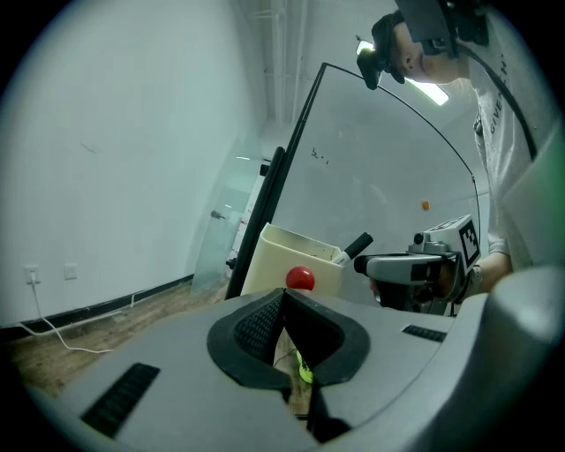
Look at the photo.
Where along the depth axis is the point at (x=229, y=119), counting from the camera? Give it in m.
Approximately 1.560 metres.
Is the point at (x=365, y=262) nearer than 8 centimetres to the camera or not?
No.
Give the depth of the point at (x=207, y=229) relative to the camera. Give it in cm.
Approximately 175.3 centimetres.
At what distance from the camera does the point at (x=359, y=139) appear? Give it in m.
Approximately 0.297 metres.
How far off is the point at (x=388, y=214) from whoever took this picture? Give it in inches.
Approximately 10.9 inches.
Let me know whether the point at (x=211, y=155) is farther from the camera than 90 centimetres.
Yes.
